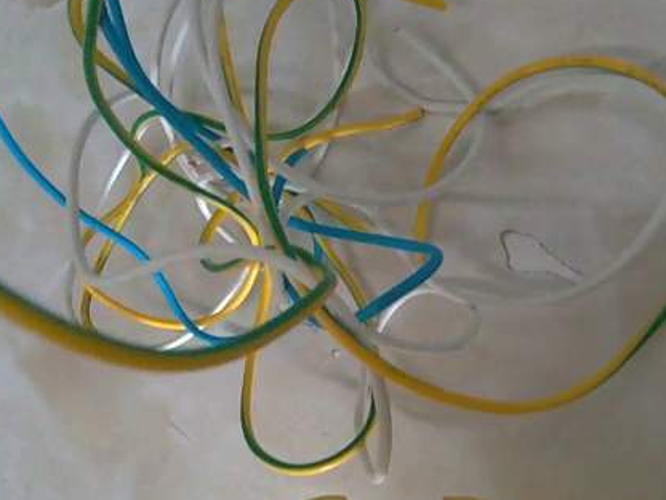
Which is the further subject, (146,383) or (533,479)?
(146,383)

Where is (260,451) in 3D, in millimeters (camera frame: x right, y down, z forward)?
(-16, 44, 136)

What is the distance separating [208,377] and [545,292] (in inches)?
3.10

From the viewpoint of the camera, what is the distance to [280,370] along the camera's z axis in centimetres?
13.6

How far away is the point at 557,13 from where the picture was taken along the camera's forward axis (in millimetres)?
114

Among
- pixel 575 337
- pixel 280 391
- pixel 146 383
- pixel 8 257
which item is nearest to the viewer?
pixel 575 337

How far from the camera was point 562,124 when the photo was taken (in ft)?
0.364

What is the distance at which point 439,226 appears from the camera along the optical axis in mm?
121

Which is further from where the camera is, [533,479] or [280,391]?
[280,391]

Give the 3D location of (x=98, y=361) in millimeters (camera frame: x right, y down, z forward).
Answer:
(-60, 29, 166)

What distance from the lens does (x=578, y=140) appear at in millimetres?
109

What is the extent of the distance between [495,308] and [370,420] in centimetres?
3.4

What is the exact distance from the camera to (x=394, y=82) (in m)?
0.130

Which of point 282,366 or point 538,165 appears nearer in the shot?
point 538,165

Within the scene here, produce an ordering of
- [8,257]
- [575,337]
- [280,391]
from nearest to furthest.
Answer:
[575,337], [280,391], [8,257]

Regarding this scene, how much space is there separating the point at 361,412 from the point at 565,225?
5.4 centimetres

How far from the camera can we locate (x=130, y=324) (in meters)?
0.161

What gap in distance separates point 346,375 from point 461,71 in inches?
2.53

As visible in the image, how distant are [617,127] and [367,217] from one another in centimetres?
5.0

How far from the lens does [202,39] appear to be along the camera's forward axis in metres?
0.156

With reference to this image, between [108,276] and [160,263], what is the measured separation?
0.020m

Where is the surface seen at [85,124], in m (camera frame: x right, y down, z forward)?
(-0.067, -0.034, 0.180)

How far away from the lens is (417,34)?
12.9 cm
